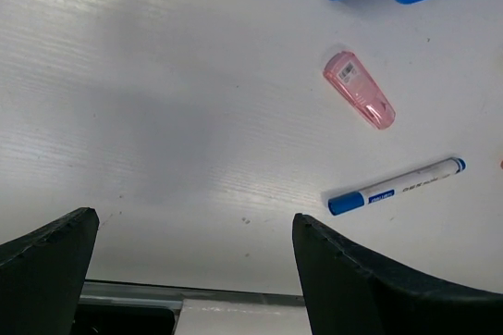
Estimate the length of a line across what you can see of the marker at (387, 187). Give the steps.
Actual size ≈ 14.7 cm
Edge pixels: (329, 208), (464, 162)
Size in the image = √((464 - 329)² + (208 - 162)²) = 143 px
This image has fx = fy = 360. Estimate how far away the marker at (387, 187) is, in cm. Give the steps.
Distance = focal length · actual size / size in the image = 360 · 14.7 / 143 = 37.0 cm
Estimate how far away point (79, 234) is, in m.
0.13
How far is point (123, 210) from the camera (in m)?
0.31
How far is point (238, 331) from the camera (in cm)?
39.9
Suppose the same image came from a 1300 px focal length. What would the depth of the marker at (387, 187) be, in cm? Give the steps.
Distance = focal length · actual size / size in the image = 1300 · 14.7 / 143 = 133.6 cm
